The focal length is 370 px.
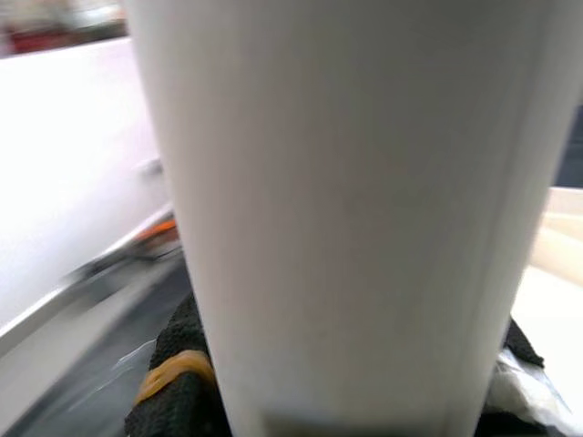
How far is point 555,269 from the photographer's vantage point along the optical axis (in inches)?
11.26

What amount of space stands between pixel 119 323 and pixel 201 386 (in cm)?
25.6

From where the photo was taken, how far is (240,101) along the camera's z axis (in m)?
0.05

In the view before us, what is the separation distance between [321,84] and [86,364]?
0.935 ft

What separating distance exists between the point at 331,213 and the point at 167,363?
43 millimetres

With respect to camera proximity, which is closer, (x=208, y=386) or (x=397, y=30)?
(x=397, y=30)

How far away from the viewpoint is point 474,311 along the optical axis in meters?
0.06

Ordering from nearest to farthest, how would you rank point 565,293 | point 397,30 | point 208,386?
point 397,30 < point 208,386 < point 565,293

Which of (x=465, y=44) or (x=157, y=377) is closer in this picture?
(x=465, y=44)

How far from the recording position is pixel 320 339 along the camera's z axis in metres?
0.06

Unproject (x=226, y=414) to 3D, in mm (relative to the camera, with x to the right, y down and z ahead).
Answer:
(-12, 37, 67)

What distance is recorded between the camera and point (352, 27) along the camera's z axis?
0.138 ft

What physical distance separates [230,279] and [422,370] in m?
0.03

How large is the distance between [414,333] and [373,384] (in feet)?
0.04

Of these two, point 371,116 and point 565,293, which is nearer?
point 371,116

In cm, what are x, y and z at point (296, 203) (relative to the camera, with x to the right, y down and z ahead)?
(0.1, -0.1, 5.0)

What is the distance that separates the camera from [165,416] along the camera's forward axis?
0.06 meters

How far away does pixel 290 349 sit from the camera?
59 mm

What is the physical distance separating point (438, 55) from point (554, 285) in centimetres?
29.9

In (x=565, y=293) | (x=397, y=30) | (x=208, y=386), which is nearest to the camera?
(x=397, y=30)

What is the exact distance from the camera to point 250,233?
5.3cm

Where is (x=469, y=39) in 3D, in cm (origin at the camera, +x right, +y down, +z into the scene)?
(2.1, -2.1, 4.3)

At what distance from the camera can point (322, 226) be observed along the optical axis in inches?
2.00
